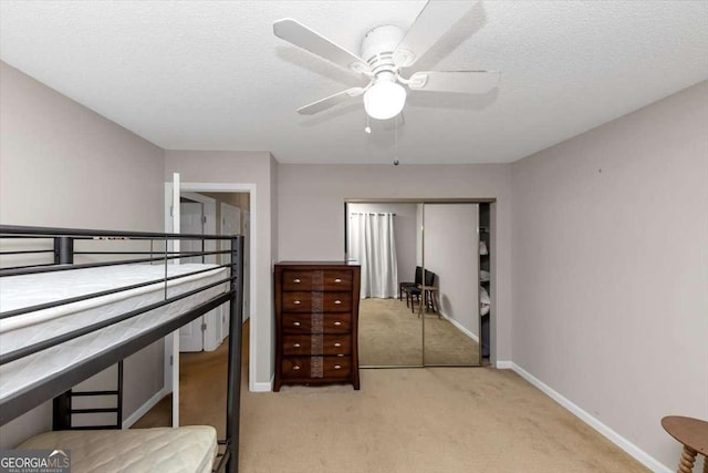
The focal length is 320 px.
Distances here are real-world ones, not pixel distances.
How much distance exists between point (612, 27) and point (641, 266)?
5.16 ft

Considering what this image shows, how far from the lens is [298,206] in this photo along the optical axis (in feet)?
11.7

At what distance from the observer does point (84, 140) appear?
6.73 feet

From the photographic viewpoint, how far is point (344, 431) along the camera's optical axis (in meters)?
2.40

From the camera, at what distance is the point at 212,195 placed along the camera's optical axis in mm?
4023

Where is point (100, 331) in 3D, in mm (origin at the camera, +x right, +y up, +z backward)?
(-810, -303, -1010)

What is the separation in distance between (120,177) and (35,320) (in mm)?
2004

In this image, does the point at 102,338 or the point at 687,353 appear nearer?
the point at 102,338

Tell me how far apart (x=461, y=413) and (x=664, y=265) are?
5.84ft

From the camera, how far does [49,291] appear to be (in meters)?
1.00

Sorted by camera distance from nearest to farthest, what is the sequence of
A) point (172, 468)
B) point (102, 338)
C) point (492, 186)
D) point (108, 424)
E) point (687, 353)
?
point (102, 338)
point (172, 468)
point (687, 353)
point (108, 424)
point (492, 186)

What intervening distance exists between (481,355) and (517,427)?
1.19 meters

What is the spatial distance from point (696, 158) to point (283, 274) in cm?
302

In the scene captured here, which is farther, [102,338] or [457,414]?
[457,414]

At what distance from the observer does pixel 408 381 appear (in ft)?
10.5

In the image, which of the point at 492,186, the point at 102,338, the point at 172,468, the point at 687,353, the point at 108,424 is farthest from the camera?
the point at 492,186

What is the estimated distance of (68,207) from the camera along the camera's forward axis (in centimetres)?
192

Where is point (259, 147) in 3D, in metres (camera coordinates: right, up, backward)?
(-0.88, 0.82, -2.95)

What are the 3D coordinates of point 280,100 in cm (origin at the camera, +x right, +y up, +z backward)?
(-45, 84, -195)

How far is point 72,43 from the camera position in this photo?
54.6 inches

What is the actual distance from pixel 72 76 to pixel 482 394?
3774mm

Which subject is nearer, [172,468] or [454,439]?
[172,468]

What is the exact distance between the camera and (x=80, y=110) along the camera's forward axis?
6.61 feet
